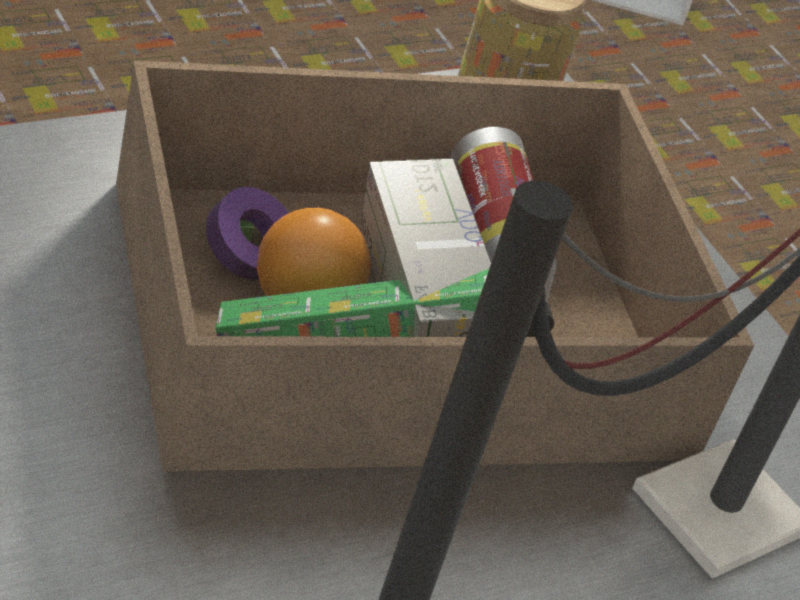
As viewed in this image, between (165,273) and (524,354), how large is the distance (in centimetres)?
24.7

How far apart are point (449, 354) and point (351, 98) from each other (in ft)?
0.96

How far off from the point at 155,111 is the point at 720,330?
0.49 m

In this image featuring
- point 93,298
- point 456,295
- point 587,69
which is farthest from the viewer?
point 587,69

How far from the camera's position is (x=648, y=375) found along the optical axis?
3.571 feet

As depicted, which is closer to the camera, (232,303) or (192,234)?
(232,303)

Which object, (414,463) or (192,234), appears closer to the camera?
(414,463)

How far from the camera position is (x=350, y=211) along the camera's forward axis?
4.784ft

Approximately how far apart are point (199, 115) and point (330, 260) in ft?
0.59

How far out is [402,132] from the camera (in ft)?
4.73

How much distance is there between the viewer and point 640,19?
334.4 centimetres

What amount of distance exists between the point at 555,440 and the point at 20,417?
37.3 centimetres

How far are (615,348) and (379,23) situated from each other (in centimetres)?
199.2

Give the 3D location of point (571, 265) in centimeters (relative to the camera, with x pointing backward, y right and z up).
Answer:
(-146.9, 13.9, 2.8)

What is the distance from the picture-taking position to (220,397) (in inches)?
46.42

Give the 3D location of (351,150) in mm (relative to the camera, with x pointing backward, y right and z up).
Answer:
(-1443, -39, 119)

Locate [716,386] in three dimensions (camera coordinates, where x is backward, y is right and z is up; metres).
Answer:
(-1.282, 0.224, -0.061)

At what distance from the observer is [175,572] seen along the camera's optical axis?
45.59 inches

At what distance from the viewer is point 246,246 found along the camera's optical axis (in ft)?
4.44

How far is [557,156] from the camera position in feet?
4.91

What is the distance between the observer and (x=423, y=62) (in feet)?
10.13

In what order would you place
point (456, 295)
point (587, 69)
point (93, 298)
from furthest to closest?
1. point (587, 69)
2. point (93, 298)
3. point (456, 295)

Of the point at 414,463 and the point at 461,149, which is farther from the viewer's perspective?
the point at 461,149
